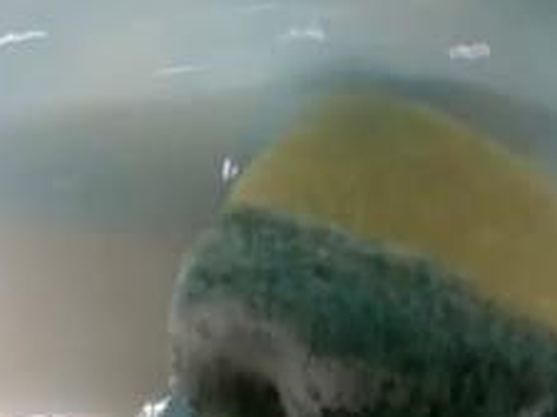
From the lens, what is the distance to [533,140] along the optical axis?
94mm

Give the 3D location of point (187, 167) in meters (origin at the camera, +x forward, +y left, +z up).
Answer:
(0.088, 0.009, 0.004)

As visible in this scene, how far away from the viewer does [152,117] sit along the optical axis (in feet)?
0.281

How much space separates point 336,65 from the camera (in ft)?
0.285

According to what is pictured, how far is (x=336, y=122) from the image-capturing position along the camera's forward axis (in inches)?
3.46

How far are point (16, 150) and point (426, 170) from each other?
0.139 ft

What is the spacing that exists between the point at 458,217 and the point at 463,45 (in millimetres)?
19

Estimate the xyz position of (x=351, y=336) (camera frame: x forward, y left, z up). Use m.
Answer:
(0.081, -0.008, -0.013)

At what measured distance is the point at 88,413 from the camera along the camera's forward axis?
0.096 meters

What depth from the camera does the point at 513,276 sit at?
0.086 m

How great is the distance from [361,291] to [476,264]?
1.3 cm

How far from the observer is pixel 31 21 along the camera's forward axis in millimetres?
80

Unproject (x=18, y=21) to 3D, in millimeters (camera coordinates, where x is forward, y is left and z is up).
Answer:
(80, 24, 18)

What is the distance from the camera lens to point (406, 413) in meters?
0.079

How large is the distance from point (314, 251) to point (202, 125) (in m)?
0.018

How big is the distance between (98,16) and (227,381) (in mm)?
39

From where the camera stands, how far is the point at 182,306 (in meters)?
0.090

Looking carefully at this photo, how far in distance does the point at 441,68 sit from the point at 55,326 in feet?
0.168
